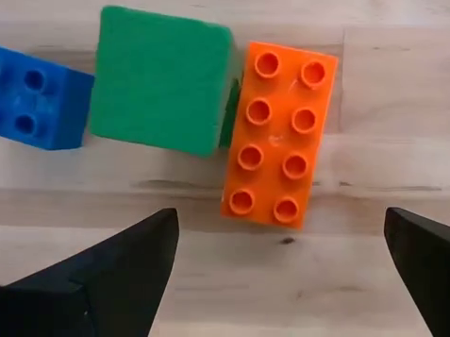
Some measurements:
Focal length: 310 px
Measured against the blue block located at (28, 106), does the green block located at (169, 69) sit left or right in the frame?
Right
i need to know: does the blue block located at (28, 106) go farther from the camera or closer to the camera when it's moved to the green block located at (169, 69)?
Closer
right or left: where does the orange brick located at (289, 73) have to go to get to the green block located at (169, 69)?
Left
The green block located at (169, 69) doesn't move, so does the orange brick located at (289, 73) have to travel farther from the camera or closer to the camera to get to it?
Closer
